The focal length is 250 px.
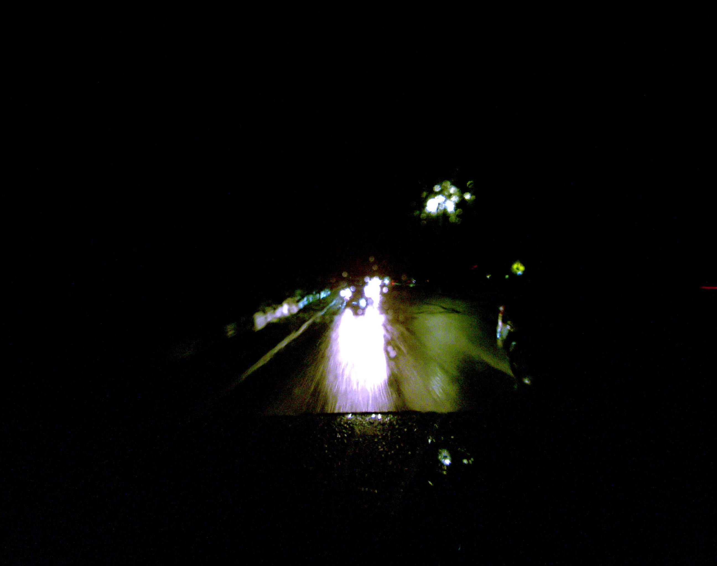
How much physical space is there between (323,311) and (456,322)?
6.63 m

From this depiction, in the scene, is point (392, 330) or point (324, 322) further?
point (324, 322)

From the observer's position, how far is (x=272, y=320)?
26.6 ft

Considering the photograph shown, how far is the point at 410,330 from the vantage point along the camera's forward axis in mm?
8281

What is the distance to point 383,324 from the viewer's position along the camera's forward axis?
31.6ft

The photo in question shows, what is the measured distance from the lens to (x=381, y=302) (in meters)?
18.5

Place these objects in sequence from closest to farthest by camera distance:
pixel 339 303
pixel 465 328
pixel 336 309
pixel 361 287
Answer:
1. pixel 465 328
2. pixel 336 309
3. pixel 361 287
4. pixel 339 303

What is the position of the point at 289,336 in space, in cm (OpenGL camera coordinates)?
(-201, -144, -716)

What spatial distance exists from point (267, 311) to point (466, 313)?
8776 millimetres

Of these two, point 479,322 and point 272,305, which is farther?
point 479,322

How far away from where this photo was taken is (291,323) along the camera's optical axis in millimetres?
8606

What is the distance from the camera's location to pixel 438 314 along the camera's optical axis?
11.8 m

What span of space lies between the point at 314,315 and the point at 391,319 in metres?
3.50

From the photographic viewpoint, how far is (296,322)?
917 cm

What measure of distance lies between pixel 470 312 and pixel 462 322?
286cm

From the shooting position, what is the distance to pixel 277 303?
880 centimetres

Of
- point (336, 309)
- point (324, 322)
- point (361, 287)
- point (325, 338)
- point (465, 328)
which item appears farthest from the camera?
point (361, 287)

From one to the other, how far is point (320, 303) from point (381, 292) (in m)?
18.8

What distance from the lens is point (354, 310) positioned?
14570mm

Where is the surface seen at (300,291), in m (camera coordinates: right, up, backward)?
(-2.95, -0.28, -12.58)

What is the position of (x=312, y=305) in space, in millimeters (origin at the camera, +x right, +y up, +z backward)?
(-2721, -1148, -14582)

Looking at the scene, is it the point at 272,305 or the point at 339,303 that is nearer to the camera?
the point at 272,305

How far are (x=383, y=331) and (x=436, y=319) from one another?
10.3 feet
